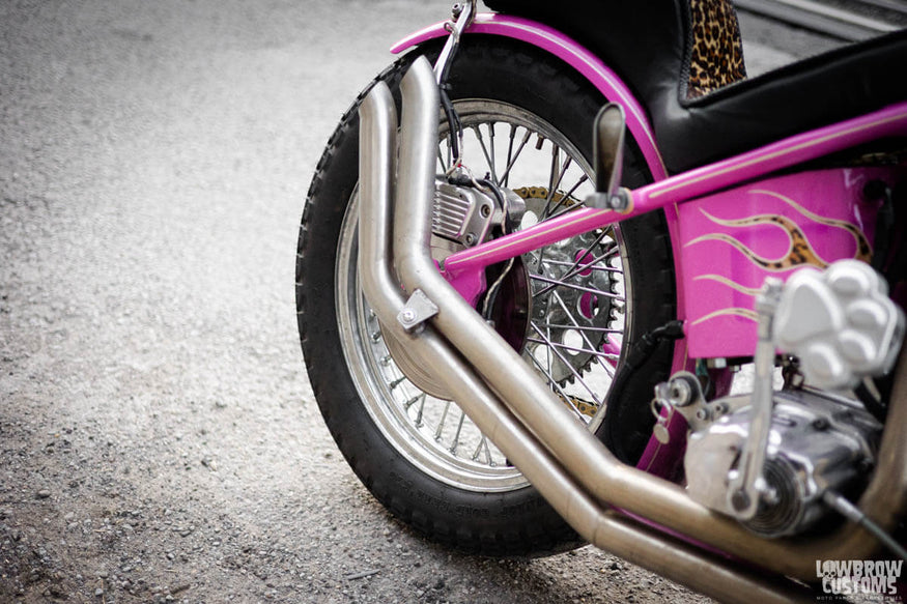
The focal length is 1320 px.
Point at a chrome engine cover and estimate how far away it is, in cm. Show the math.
Location: (792, 456)
Opposite edges: (686, 468), (877, 443)
Size in the image = sqrt((877 - 686)^2 + (468 - 443)^2) = 193 px
Real size: about 18.4 cm
Depth = focal length * real size / size in the image = 1320 * 18.4 / 193 = 125.8 cm
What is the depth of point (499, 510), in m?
1.646
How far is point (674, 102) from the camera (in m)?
1.423
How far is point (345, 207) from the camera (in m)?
1.797
